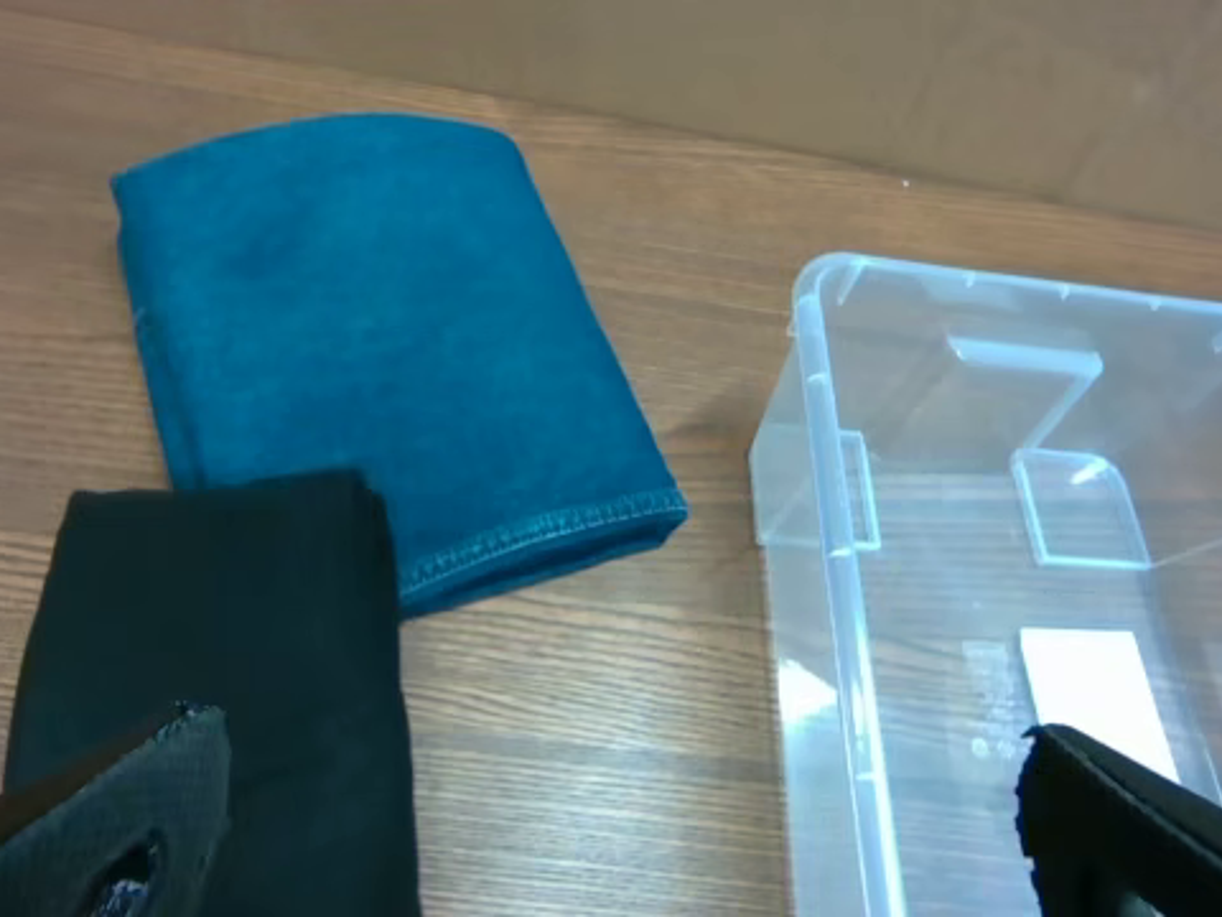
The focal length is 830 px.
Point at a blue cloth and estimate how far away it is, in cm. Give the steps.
Location: (370, 334)
Edge pixels: (158, 425), (585, 298)
Apparent size = sqrt((585 - 158)^2 + (425 - 298)^2) = 445 px
Physical size ≈ 22.7 cm
Depth = focal length * physical size / apparent size = 830 * 22.7 / 445 = 42.3 cm
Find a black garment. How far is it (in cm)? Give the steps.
Location: (217, 602)
Edge pixels: (12, 713), (401, 692)
Apparent size = sqrt((401 - 12)^2 + (713 - 692)^2) = 390 px
Physical size ≈ 14.2 cm
Depth = focal length * physical size / apparent size = 830 * 14.2 / 390 = 30.2 cm
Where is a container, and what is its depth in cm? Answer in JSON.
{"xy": [1088, 543], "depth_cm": 49.1}
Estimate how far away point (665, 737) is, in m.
0.399
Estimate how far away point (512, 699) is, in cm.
39.6
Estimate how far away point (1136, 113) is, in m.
0.590
